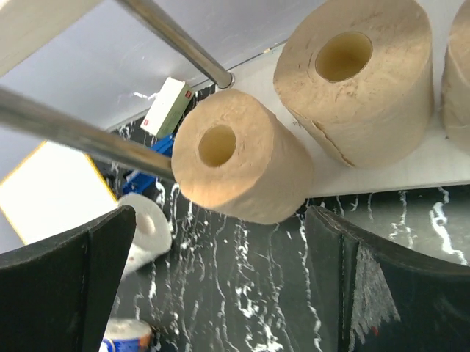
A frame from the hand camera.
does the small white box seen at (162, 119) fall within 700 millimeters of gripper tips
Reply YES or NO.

YES

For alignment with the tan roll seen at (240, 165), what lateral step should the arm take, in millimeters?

Right 14 millimeters

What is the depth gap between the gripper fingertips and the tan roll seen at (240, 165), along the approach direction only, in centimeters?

7.9 centimeters

